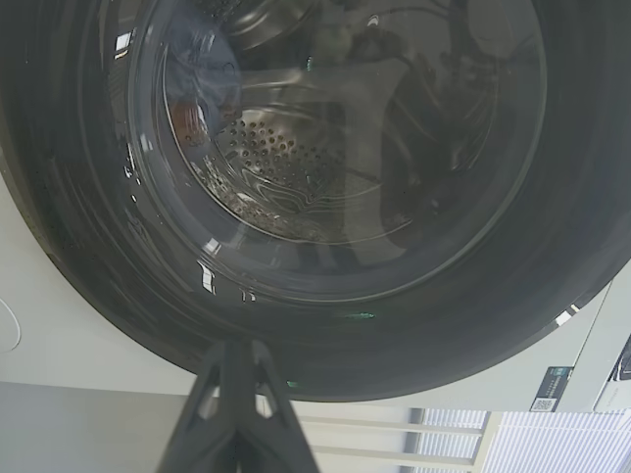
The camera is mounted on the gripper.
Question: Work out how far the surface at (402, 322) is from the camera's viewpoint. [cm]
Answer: About 41.7 cm.

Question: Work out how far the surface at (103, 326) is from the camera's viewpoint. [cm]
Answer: About 45.6 cm.

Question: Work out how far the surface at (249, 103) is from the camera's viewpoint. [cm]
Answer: About 38.6 cm.

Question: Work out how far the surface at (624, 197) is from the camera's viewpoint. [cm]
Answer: About 35.1 cm.

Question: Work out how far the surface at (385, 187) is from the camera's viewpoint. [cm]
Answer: About 41.7 cm.

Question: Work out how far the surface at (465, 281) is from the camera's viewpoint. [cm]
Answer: About 40.5 cm.

